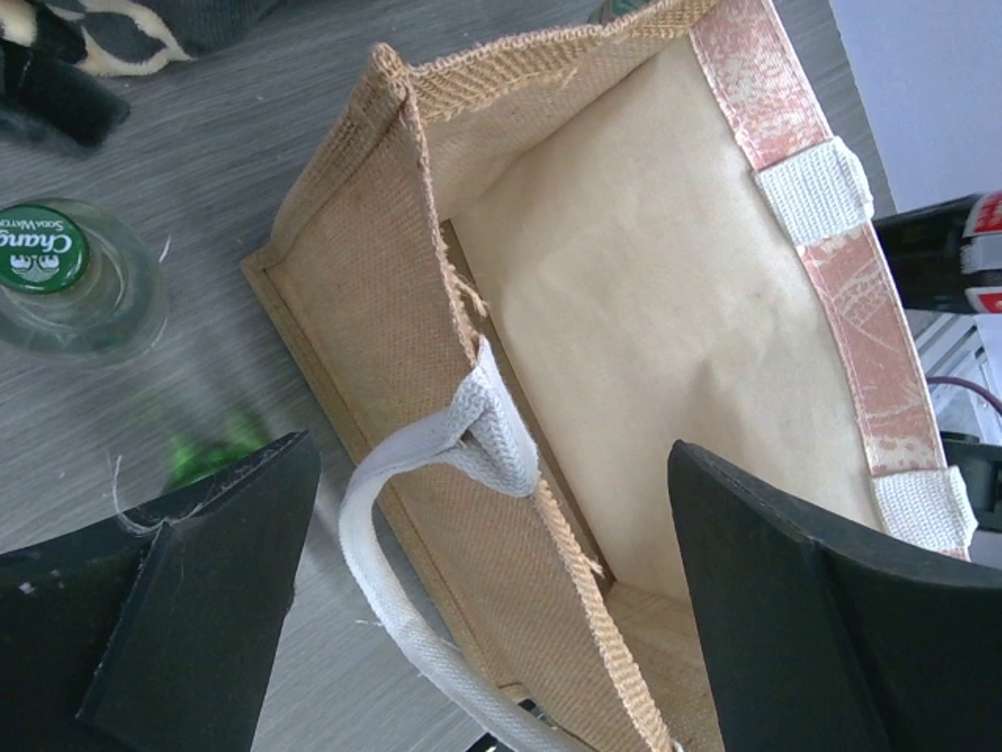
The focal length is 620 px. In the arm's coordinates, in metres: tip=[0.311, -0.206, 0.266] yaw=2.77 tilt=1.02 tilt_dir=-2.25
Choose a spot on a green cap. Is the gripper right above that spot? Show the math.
Green cap: pixel (43, 246)
Spot straight below the gripper: (478, 447)
Offset right in the picture ~ -0.108 m
Offset up in the picture ~ 0.056 m
Picture right, in the arm's axes = (cos(yaw), sin(yaw)) = (cos(2.77), sin(2.77)) = (-0.932, 0.363)
Picture up, in the arm's axes = (-sin(yaw), cos(yaw)) = (-0.363, -0.932)
Move = offset right * picture right + offset up * picture up = -0.108 * (-0.932, 0.363) + 0.056 * (-0.363, -0.932) = (0.080, -0.091) m
Goal = tip + move = (0.311, -0.206) + (0.080, -0.091) = (0.391, -0.297) m
Length of the move = sqrt(0.080**2 + (-0.091)**2) = 0.121 m
Lined up (within 0.02 m)? 0.121 >= 0.02, so no
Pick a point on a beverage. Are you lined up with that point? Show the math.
Beverage: pixel (82, 285)
Spot straight below the gripper: (478, 447)
Offset right in the picture ~ -0.099 m
Offset up in the picture ~ 0.047 m
Picture right, in the arm's axes = (cos(yaw), sin(yaw)) = (cos(2.77), sin(2.77)) = (-0.932, 0.363)
Picture up, in the arm's axes = (-sin(yaw), cos(yaw)) = (-0.363, -0.932)
Move = offset right * picture right + offset up * picture up = -0.099 * (-0.932, 0.363) + 0.047 * (-0.363, -0.932) = (0.075, -0.080) m
Goal = tip + move = (0.311, -0.206) + (0.075, -0.080) = (0.386, -0.286) m
Length of the move = sqrt(0.075**2 + (-0.080)**2) = 0.110 m
Lined up (within 0.02 m)? 0.110 >= 0.02, so no
